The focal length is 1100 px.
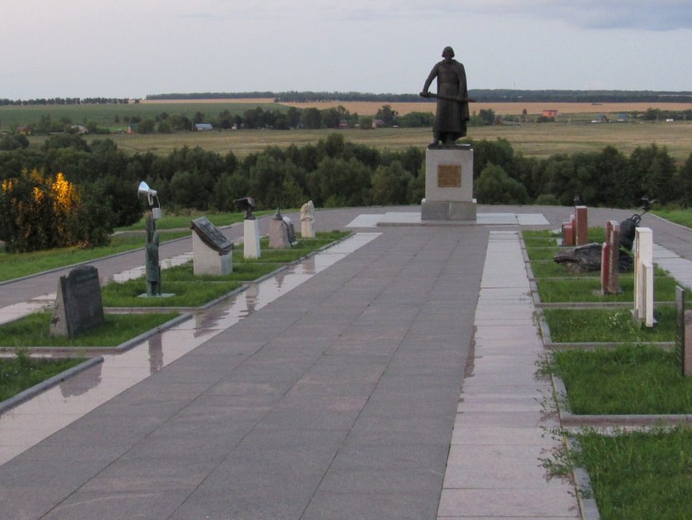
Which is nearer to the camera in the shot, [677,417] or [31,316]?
[677,417]

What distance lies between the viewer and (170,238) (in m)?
28.0

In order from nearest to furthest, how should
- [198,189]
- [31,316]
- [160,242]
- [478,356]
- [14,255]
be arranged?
[478,356] → [31,316] → [160,242] → [14,255] → [198,189]

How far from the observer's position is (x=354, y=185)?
75202mm

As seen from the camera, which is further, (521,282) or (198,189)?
(198,189)

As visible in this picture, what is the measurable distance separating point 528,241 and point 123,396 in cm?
1633

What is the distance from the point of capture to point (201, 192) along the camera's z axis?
74.2 metres

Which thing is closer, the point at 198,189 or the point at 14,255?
the point at 14,255

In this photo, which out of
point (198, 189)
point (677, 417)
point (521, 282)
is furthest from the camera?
point (198, 189)

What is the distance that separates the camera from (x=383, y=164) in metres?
79.8

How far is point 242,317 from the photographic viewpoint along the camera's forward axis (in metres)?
14.2

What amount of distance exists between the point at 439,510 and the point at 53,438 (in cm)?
321

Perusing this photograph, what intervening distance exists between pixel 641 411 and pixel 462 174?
21.7 meters

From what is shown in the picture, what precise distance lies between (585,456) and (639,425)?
1.08 m

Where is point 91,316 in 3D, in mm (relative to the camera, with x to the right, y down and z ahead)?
(-3000, 672, 12871)

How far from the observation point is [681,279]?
18.2m

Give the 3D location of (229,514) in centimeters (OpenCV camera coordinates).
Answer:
(-68, 147, 645)

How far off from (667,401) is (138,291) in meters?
9.39

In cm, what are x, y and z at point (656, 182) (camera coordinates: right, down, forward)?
(2009, -510, 7294)

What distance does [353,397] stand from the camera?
9.53 meters

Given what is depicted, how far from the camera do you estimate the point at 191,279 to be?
18.2 m

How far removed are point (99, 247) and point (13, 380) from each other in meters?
19.8

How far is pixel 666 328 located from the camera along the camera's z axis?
12.2 m
